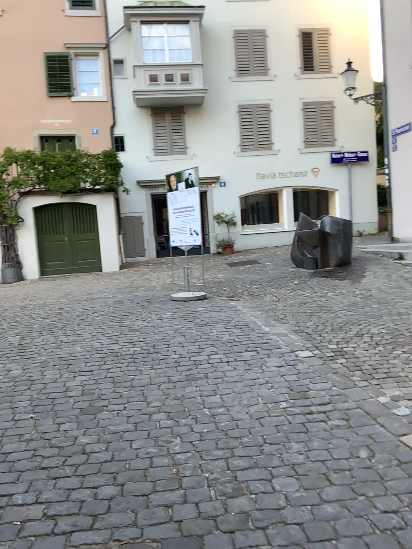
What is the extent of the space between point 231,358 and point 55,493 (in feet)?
7.78

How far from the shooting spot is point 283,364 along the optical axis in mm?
4168

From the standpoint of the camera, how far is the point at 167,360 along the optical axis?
4480mm

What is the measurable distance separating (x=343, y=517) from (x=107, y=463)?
130cm

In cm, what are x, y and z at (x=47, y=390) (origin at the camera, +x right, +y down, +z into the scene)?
(-132, 102, 381)

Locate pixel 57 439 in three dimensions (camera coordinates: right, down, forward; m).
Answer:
(-0.95, 1.10, 2.93)

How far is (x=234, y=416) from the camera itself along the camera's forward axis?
3.15 metres

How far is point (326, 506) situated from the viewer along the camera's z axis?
2121 mm

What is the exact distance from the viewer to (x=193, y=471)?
246 cm

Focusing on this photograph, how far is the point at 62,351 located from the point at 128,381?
4.24 ft

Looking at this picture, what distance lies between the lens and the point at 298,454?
259 centimetres

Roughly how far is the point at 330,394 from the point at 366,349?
1135mm

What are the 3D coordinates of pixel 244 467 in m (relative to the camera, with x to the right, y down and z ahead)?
(0.22, 1.08, 2.48)

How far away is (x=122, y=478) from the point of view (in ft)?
7.99

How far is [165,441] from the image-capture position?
281 cm

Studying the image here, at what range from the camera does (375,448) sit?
8.61ft
